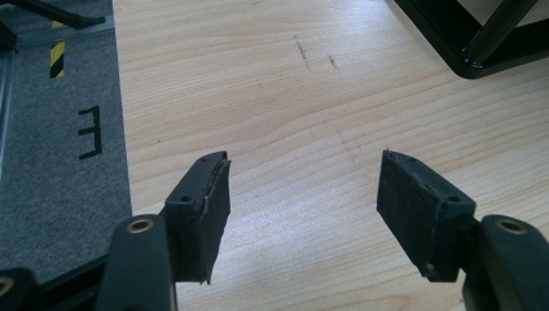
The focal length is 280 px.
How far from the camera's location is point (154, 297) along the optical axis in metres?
0.048

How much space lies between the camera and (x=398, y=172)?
8.9 cm

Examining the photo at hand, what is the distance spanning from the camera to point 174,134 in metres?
0.202

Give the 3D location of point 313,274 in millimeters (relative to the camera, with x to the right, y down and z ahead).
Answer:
(22, 67, 159)

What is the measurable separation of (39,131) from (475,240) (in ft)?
3.818

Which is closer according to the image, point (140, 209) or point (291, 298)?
point (291, 298)

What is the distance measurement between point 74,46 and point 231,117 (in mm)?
1192

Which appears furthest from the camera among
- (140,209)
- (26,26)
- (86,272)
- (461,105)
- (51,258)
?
(26,26)

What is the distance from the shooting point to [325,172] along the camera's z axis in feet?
0.612

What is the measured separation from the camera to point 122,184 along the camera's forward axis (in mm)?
812

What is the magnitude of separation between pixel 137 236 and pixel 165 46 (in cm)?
22.1

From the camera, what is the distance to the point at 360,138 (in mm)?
198

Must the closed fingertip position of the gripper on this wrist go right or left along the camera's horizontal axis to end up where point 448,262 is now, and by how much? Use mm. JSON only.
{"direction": "right", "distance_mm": 35}

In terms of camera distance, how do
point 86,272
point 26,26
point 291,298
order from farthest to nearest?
point 26,26 → point 291,298 → point 86,272

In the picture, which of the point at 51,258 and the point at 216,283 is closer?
the point at 216,283

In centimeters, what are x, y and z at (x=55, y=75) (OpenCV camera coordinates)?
(-78.9, -28.7, 100.0)

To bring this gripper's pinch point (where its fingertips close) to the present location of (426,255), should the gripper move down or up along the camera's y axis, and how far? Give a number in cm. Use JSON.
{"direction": "down", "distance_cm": 1.9}

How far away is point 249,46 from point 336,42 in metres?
0.074

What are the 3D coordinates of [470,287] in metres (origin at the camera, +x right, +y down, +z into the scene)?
(0.046, 0.031, 0.065)

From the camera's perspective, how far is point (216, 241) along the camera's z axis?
8.5 centimetres

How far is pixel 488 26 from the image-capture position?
19.3 centimetres

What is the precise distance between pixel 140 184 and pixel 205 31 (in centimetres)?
14.7

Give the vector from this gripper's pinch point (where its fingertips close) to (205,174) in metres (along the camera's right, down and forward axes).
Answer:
(-0.031, -0.002, -0.028)

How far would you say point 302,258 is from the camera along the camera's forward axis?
0.535 feet

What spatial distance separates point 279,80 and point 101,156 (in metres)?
0.829

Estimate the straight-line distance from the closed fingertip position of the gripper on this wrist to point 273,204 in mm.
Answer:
69

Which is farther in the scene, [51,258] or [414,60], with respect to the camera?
[51,258]
